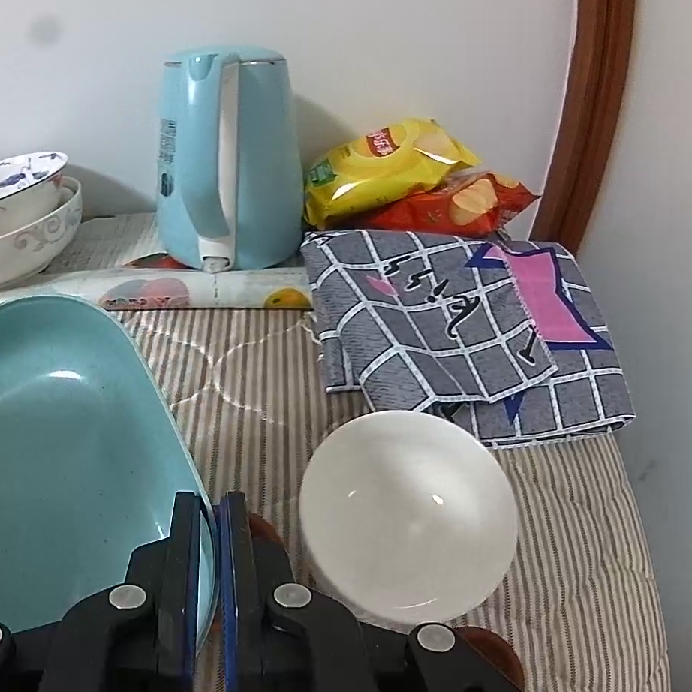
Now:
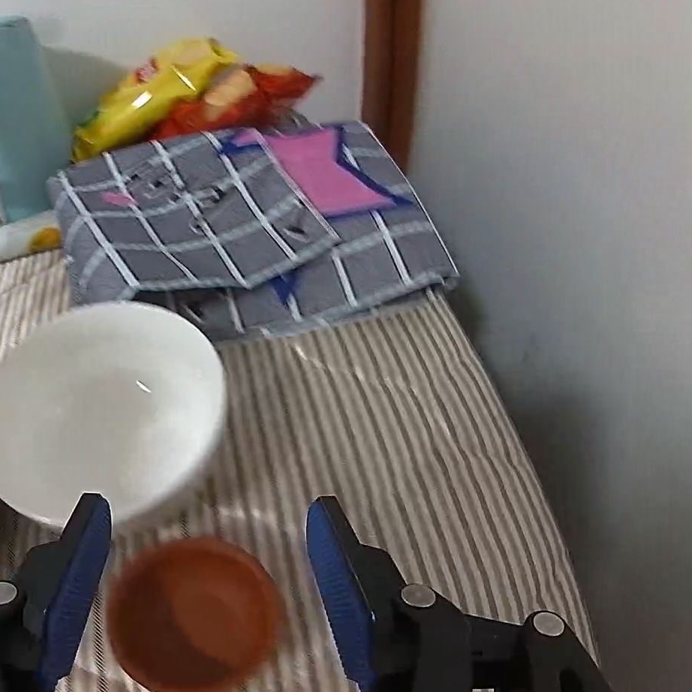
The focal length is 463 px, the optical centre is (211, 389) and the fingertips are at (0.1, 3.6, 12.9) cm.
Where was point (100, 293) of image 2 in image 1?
[389, 391]
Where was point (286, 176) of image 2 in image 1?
[522, 300]
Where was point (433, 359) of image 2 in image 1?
[605, 484]
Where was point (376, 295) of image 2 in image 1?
[578, 426]
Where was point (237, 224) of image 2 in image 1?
[482, 339]
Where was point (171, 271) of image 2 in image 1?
[448, 383]
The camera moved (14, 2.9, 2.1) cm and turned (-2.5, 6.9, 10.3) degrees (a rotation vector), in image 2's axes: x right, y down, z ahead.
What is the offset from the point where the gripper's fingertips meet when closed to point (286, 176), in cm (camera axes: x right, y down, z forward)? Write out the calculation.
In image 1: (522, 300)
Lens distortion: too large to triangulate
Estimated depth ≈ 30.9 cm
Right of the camera ≈ 5.5 cm
Down from the camera ≈ -15.5 cm
Offset = (right, down, depth) - fingertips = (5.5, -15.5, 30.9) - (0.1, 3.6, 12.9) = (5.4, -19.1, 18.0) cm
Is that point where the fingertips would close? no
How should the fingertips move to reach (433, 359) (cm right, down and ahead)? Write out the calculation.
In image 1: (605, 484)
Lens distortion: too large to triangulate
Estimated depth ≈ 27.7 cm
Right of the camera ≈ 14.5 cm
Down from the camera ≈ -2.0 cm
Offset = (right, down, depth) - fingertips = (14.5, -2.0, 27.7) - (0.1, 3.6, 12.9) = (14.4, -5.6, 14.8) cm
Is that point where the fingertips would close? no
